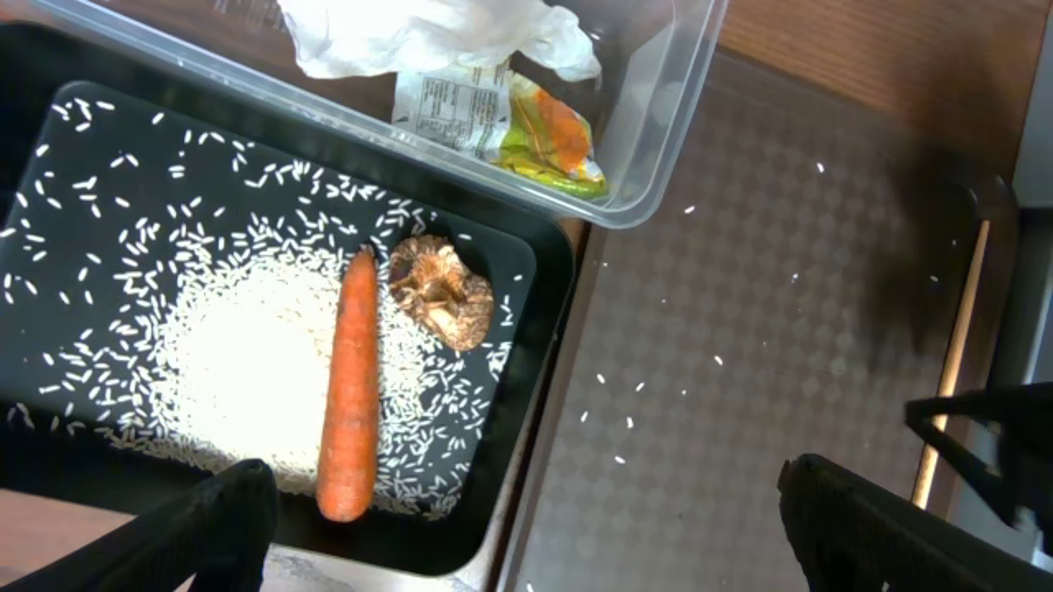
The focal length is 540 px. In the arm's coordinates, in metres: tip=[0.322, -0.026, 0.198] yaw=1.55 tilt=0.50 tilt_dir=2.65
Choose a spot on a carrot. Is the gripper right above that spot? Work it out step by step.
Carrot: pixel (352, 405)
Where the gripper would land: (439, 352)
Gap right in the picture ~ -0.044 m
Gap up in the picture ~ -0.023 m
Picture right, in the arm's axes = (cos(yaw), sin(yaw)) = (cos(1.55), sin(1.55)) = (0.021, 1.000)
Picture up, in the arm's axes = (-sin(yaw), cos(yaw)) = (-1.000, 0.021)
Move = gap right * picture right + gap up * picture up = -0.044 * (0.021, 1.000) + (-0.023) * (-1.000, 0.021) = (0.022, -0.044) m
Target = tip + move = (0.322, -0.026) + (0.022, -0.044) = (0.344, -0.070) m
Distance to move = sqrt(0.022**2 + (-0.044)**2) = 0.049 m
Lined up (within 0.02 m)? 0.049 >= 0.02, so no
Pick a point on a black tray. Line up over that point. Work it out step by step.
Black tray: pixel (104, 477)
Where the gripper would land: (439, 352)
Gap right in the picture ~ -0.157 m
Gap up in the picture ~ -0.056 m
Picture right, in the arm's axes = (cos(yaw), sin(yaw)) = (cos(1.55), sin(1.55)) = (0.021, 1.000)
Picture up, in the arm's axes = (-sin(yaw), cos(yaw)) = (-1.000, 0.021)
Move = gap right * picture right + gap up * picture up = -0.157 * (0.021, 1.000) + (-0.056) * (-1.000, 0.021) = (0.053, -0.158) m
Target = tip + move = (0.322, -0.026) + (0.053, -0.158) = (0.375, -0.184) m
Distance to move = sqrt(0.053**2 + (-0.158)**2) = 0.167 m
Already lined up (within 0.02 m)? 0.167 >= 0.02, so no
